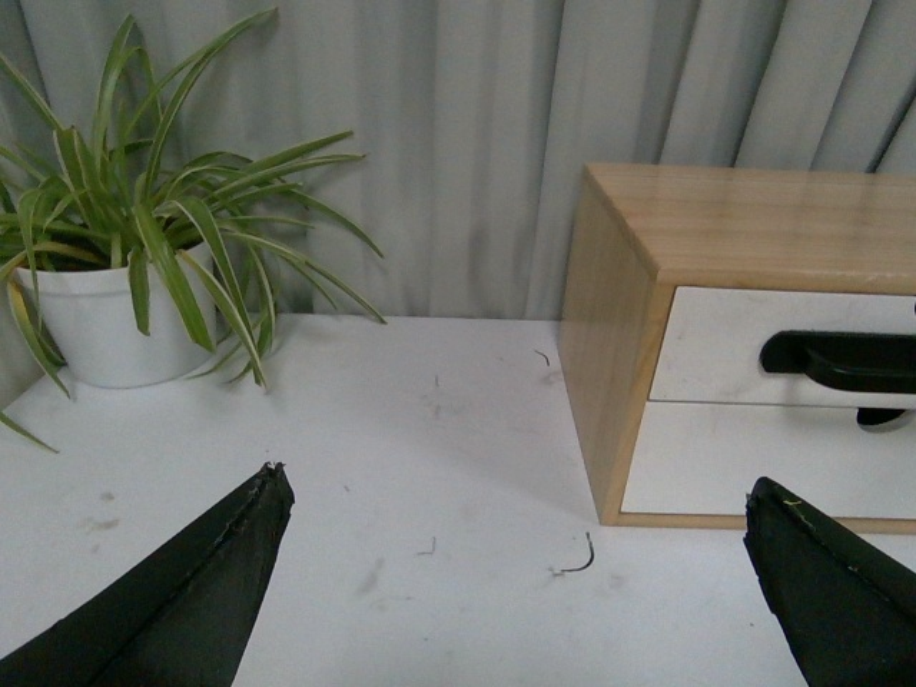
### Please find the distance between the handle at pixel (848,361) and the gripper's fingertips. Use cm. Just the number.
31.5

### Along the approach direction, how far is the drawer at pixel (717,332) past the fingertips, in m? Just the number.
0.222

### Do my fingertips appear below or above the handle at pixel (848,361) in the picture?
below

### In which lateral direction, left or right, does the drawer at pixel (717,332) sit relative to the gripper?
right

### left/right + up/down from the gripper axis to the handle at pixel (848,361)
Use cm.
right: 21.8, down: 10.0

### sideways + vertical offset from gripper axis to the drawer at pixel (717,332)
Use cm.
right: 14.6, down: 9.0

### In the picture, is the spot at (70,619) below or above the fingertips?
below

